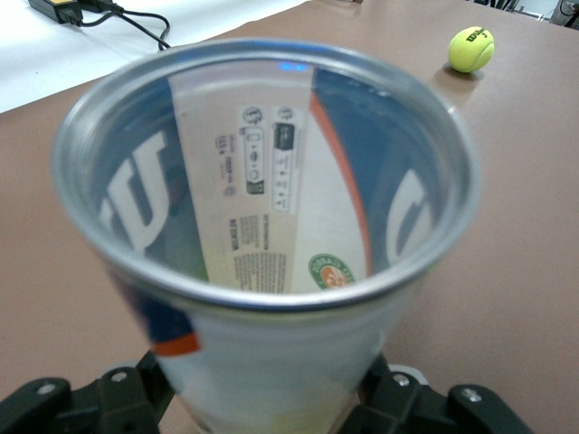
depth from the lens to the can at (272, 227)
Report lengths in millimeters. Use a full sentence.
The camera sees the can at (272, 227) at a depth of 156 millimeters.
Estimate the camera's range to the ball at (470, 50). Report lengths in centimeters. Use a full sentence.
From where the picture was taken, the ball at (470, 50) is about 55.6 centimeters away.
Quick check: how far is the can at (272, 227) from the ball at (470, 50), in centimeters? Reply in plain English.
Straight-line distance, the can at (272, 227) to the ball at (470, 50): 56.9 centimeters.
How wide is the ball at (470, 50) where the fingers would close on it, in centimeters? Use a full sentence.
Width-wise, the ball at (470, 50) comes in at 7.0 centimeters.
